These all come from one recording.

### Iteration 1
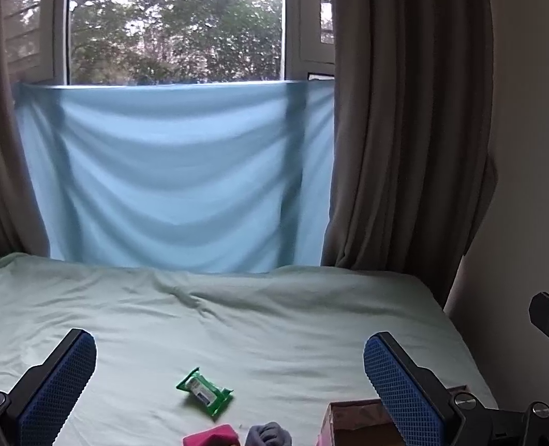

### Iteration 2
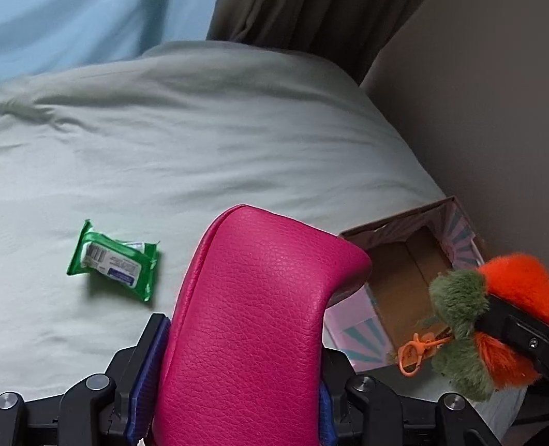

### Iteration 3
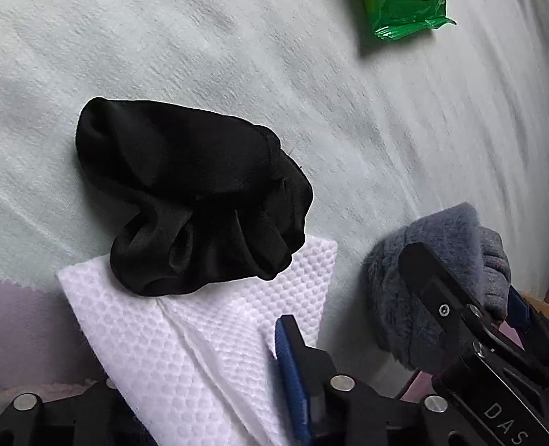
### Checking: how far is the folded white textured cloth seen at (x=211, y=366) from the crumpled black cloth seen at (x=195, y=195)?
4.8 centimeters

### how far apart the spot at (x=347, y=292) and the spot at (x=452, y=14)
19.0 centimeters

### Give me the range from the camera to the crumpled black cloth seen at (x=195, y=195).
7.8 centimeters

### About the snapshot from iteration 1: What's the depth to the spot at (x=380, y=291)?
93.0 centimeters

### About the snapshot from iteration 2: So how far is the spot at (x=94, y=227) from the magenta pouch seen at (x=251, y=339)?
36.0 centimeters

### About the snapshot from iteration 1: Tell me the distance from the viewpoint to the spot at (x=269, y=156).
112.1 centimeters

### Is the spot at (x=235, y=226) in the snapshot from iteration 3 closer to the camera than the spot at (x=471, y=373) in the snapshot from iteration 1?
yes

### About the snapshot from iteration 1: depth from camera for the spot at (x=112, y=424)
48.6 centimeters

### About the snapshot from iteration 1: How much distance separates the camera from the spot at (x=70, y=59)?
93.9 centimeters

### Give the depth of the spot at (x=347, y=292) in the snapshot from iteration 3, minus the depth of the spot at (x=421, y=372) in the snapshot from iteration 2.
-27.5 centimeters

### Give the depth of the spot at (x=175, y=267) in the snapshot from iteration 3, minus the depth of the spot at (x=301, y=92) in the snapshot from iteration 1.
-96.7 centimeters

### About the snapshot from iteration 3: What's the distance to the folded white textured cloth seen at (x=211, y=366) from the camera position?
8.3 centimeters

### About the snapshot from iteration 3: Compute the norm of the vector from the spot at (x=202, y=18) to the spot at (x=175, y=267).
7.9 centimeters

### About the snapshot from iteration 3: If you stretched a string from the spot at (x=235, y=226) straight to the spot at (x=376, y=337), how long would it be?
12.2 centimeters

